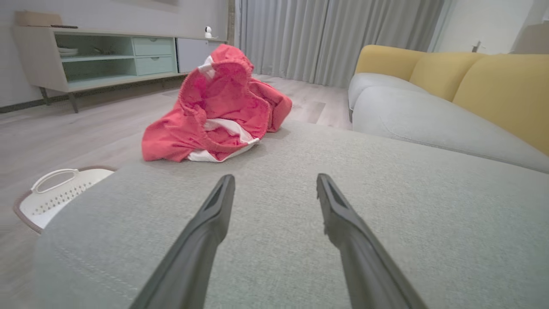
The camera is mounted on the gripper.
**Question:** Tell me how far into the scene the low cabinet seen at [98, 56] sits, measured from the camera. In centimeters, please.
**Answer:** 146.4 centimeters

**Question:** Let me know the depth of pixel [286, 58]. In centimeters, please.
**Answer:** 364.1 centimeters

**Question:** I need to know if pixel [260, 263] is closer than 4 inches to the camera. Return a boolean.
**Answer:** false

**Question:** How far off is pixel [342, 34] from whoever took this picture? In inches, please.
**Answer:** 128.0 inches

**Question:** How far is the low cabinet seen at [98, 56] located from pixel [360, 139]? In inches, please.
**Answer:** 76.0 inches

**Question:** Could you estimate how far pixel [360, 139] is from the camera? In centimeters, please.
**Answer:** 42.9 centimeters

